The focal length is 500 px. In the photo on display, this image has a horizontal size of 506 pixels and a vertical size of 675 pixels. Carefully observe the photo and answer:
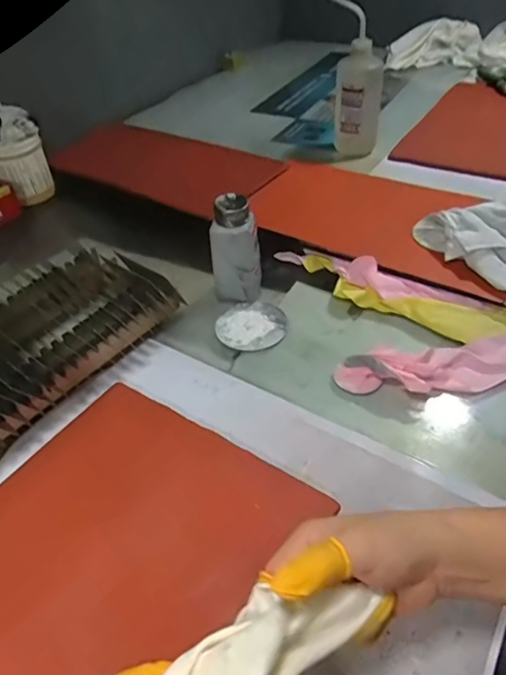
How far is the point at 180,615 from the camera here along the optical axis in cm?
36.0

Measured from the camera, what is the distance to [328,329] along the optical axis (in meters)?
0.601

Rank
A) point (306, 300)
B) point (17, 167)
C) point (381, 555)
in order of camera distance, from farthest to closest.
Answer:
point (17, 167), point (306, 300), point (381, 555)

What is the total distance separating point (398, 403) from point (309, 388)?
91mm

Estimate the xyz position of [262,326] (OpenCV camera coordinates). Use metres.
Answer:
(0.011, -0.013, 0.605)

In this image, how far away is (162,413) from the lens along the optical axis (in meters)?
0.507

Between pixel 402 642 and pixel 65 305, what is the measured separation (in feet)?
1.686

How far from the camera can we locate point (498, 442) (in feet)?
1.546

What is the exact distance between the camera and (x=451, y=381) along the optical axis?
518 millimetres

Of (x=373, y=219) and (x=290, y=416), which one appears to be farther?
(x=373, y=219)

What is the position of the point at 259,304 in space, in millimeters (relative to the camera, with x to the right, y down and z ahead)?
(9, -42, 644)

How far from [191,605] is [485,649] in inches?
8.09

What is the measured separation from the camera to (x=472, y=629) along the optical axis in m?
0.353

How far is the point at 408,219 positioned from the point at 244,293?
0.412 metres

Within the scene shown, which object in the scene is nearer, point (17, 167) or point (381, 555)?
point (381, 555)

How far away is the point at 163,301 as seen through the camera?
572 millimetres

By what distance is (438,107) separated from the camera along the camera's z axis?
130.2 centimetres

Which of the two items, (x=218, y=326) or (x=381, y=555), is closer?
(x=381, y=555)

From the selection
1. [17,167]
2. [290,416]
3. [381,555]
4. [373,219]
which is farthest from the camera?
[373,219]

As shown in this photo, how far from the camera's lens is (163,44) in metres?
1.280

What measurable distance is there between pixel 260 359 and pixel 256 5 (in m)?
1.515

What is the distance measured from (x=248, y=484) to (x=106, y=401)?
0.181m

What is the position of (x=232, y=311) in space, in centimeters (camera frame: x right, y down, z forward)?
(-2.5, -3.2, 63.1)
